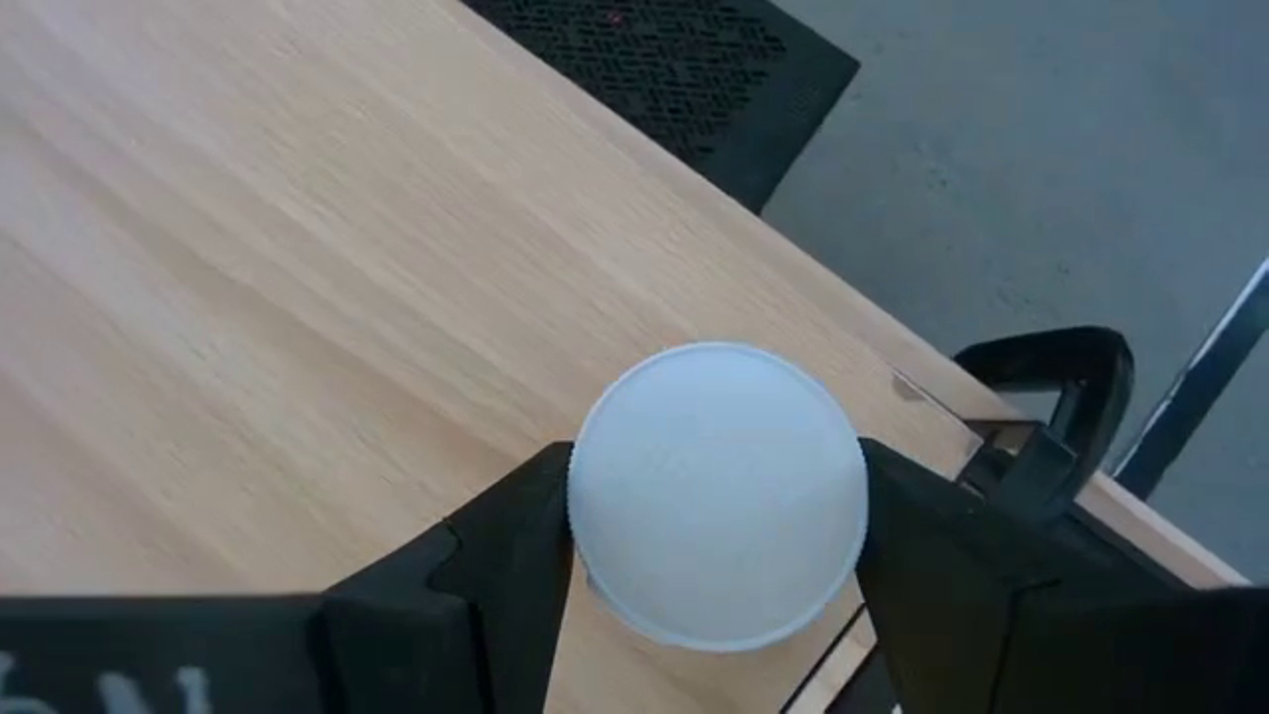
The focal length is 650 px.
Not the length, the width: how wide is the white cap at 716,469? ~4.3 cm
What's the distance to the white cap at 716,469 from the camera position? ~9.1 cm
